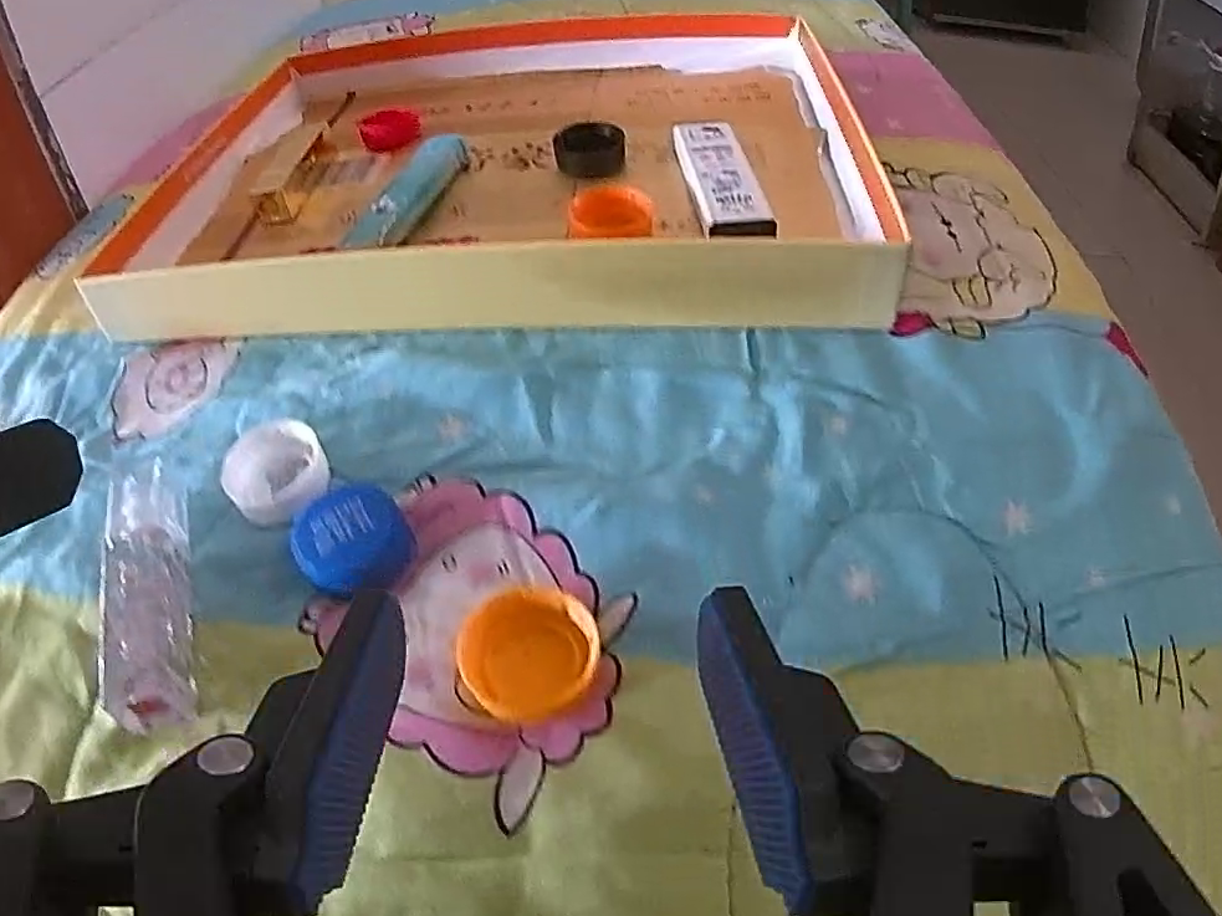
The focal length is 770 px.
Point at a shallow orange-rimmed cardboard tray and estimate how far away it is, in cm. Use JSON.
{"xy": [450, 279], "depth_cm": 23.5}
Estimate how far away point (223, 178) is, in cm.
35.1
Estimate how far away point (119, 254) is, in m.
0.28
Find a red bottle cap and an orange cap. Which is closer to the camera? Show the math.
Red bottle cap: pixel (394, 127), depth ≈ 34.4 cm
Orange cap: pixel (526, 649), depth ≈ 16.3 cm
Depths: 16.3 < 34.4
Closer to the camera: orange cap
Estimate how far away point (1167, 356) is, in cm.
89.1
